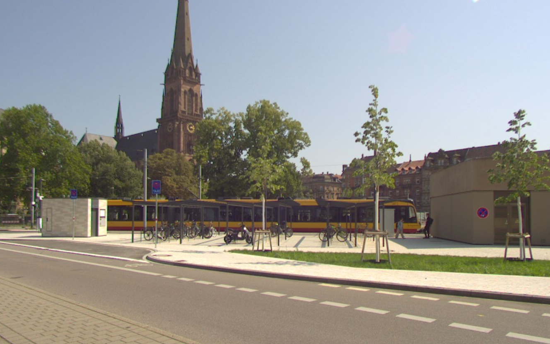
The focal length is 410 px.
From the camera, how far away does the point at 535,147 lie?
1571 cm

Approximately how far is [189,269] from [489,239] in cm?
1713

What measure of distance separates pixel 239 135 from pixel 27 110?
36.9 m

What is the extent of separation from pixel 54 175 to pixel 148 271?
74.6m

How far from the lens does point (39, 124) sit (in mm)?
71135

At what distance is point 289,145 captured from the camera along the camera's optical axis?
69.2m

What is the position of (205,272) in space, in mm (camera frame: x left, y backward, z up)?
(2025, -11738, -2816)

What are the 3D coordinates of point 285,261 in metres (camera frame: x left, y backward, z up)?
(-0.38, -15.09, -3.20)

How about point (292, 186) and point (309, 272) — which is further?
point (292, 186)

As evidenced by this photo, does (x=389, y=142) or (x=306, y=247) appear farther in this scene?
(x=306, y=247)

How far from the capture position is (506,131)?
53.5 feet

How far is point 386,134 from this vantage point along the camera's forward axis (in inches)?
563

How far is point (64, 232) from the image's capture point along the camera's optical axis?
29.7 metres

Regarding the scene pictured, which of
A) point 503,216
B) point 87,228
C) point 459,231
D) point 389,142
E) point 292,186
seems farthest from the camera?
point 292,186

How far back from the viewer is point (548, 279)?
406 inches

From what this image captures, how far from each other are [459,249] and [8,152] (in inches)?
3197

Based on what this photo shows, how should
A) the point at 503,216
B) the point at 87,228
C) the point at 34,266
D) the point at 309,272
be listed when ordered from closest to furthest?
the point at 309,272, the point at 34,266, the point at 503,216, the point at 87,228

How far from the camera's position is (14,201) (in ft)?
250

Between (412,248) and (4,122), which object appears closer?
(412,248)

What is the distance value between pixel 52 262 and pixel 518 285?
14.5 metres

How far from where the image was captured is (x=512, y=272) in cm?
1140

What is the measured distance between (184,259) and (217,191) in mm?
56088

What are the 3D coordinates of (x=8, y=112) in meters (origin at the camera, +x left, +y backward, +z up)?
(47.39, -72.79, 10.29)
